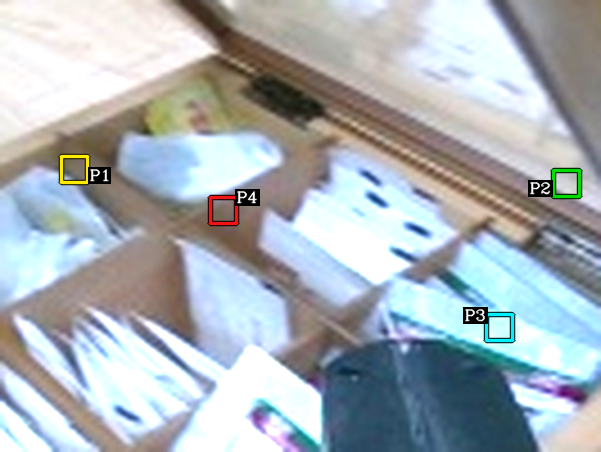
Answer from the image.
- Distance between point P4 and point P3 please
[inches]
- 4.1in
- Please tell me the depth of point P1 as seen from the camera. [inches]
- Estimated at 13.9in.
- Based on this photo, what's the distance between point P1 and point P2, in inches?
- Roughly 6.8in in a straight line.
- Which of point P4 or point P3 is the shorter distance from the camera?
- I'd say point P3.
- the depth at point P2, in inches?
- Depth: 10.9in.
